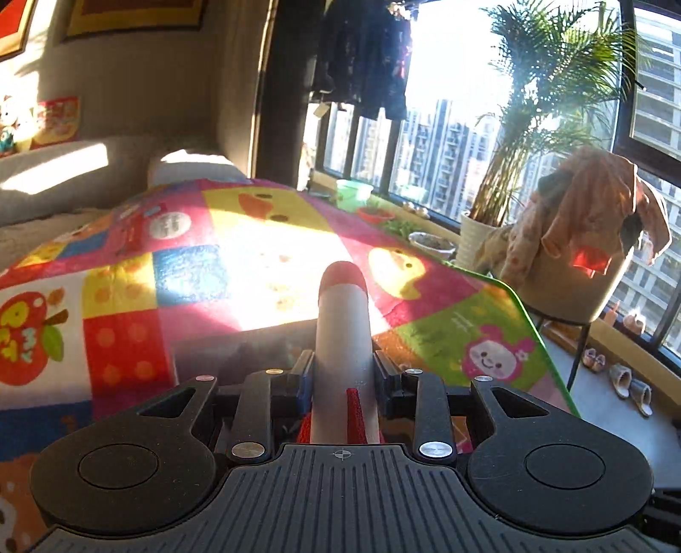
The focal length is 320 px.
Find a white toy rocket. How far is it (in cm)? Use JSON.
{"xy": [343, 340], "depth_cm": 13.1}
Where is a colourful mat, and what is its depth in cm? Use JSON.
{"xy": [192, 264], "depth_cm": 38.1}
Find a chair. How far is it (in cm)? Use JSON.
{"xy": [567, 296], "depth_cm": 82.8}
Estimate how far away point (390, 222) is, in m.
2.50
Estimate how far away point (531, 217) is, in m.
0.86
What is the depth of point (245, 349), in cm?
28.9
